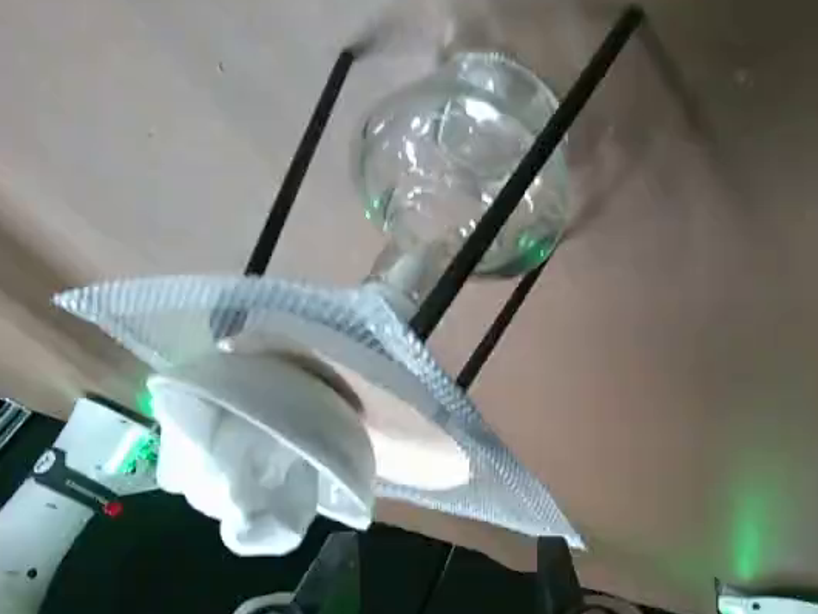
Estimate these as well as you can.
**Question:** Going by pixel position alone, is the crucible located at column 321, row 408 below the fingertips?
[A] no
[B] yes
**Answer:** A

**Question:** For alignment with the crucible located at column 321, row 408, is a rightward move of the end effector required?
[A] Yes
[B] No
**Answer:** B

